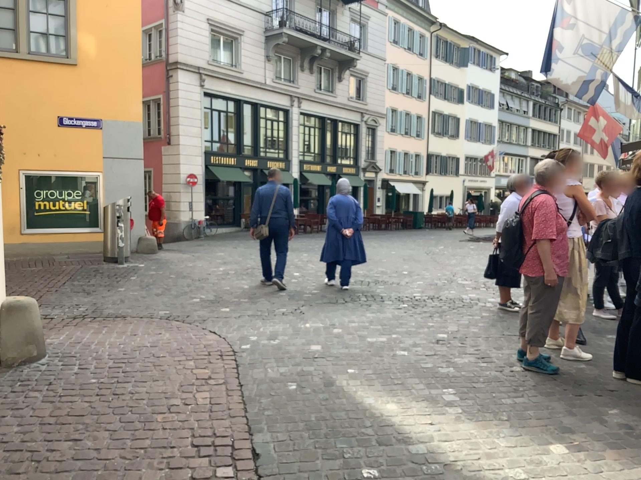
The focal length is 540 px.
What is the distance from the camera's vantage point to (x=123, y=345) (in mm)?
4574

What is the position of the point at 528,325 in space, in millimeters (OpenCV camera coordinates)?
(1611, 642, 4062)

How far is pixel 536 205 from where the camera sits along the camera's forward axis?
387 cm

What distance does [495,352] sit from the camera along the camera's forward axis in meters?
4.35

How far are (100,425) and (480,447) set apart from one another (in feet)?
6.95

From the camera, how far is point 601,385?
367 centimetres

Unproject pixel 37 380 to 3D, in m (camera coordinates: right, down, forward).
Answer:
(-1.92, 0.97, 3.72)

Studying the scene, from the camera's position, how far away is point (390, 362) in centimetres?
418

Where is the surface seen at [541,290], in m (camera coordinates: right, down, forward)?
(1.66, 0.37, 3.95)

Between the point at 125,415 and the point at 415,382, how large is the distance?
1916 mm

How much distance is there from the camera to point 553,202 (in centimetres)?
388

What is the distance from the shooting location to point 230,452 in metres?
2.82

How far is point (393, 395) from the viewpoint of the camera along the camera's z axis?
3539mm

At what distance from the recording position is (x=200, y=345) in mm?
4668

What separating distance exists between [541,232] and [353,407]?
184cm

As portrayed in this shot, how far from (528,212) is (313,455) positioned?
2.36 m
